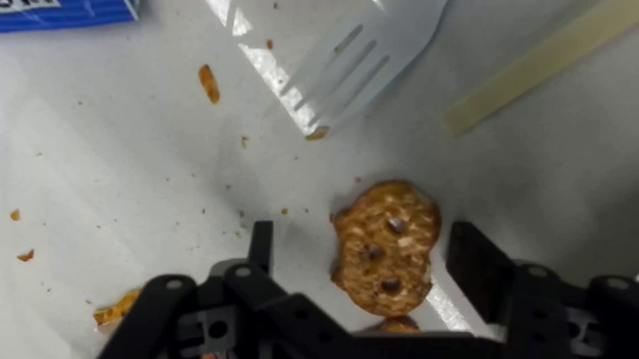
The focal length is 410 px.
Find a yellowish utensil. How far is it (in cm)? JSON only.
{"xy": [532, 70], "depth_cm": 13.9}
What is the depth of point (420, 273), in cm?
16.6
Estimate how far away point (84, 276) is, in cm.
18.9
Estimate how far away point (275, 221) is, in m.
0.169
